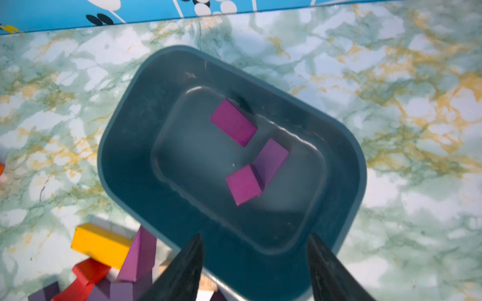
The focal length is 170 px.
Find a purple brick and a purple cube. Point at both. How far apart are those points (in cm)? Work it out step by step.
Purple brick: pixel (226, 117), depth: about 19.3 cm
Purple cube: pixel (272, 157), depth: about 19.7 cm
Gap in the image plane: about 6.8 cm
Depth gap = 19.7 - 19.3 = 0.4 cm
Distance = sqrt(gap in the image plane^2 + depth gap^2) = sqrt(6.8^2 + 0.4^2) = 6.8 cm
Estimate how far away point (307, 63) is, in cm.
22.3
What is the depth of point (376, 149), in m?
0.201
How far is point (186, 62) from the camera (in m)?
0.190
